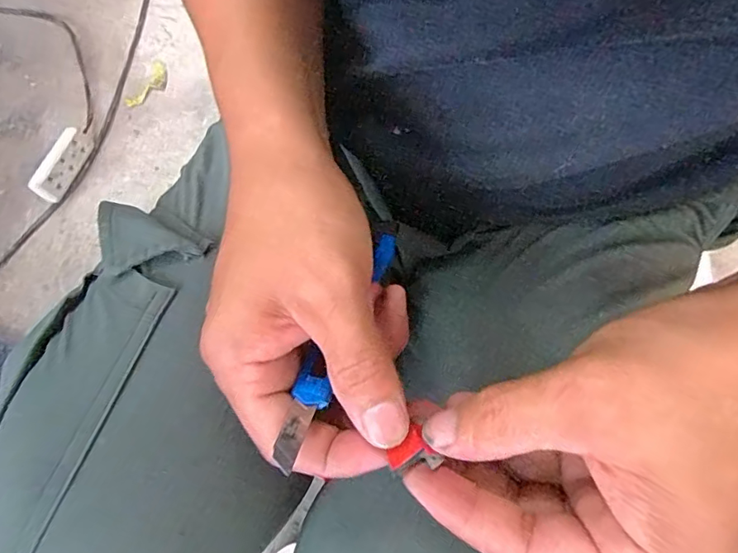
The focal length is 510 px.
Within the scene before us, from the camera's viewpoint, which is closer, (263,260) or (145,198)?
(263,260)

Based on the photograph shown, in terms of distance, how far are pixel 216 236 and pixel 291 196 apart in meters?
0.078

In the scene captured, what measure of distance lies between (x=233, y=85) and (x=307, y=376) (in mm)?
122

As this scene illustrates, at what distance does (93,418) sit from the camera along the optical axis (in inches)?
7.72

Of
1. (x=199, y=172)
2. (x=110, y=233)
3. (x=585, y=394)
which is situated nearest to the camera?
(x=585, y=394)

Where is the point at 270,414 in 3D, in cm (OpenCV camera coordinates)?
(-3.6, 5.0, 18.4)

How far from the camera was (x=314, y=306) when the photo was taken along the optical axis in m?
0.173

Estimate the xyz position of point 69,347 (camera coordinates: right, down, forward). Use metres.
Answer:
(-0.132, 0.031, 0.220)

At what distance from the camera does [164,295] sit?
22.5 centimetres

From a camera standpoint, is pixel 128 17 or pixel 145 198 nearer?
pixel 145 198

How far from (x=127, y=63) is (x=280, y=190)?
0.809 meters

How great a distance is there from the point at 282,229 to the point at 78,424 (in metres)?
0.113

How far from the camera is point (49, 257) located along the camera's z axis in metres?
0.700

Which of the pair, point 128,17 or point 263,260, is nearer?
point 263,260

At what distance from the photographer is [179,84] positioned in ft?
2.693

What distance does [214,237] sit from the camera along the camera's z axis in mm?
243

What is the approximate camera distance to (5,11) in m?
0.854

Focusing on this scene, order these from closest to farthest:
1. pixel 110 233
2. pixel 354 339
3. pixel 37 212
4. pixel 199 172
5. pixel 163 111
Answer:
1. pixel 354 339
2. pixel 110 233
3. pixel 199 172
4. pixel 37 212
5. pixel 163 111

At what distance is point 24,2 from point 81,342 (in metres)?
0.941

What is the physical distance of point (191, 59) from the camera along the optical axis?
0.840 m

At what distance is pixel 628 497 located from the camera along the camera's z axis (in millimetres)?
149

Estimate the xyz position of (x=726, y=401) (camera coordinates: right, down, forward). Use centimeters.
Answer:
(9.4, 3.3, 14.2)

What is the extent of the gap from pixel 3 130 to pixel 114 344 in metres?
0.767
